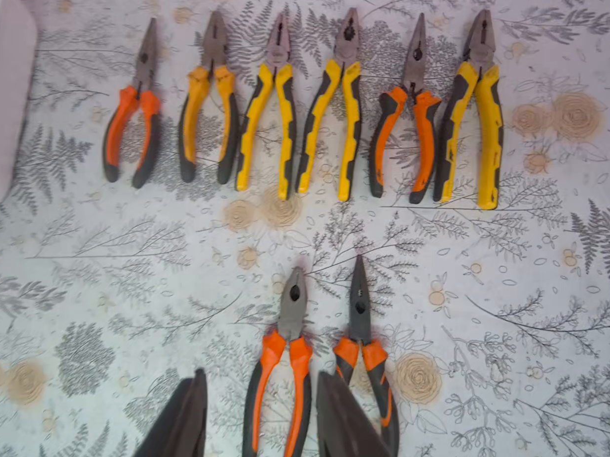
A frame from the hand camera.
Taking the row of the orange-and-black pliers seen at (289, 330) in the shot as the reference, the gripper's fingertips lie below it.
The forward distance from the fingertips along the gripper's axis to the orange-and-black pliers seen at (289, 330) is 0.154 metres.
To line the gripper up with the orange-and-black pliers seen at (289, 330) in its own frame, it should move 0.026 metres to the right and 0.130 metres down.
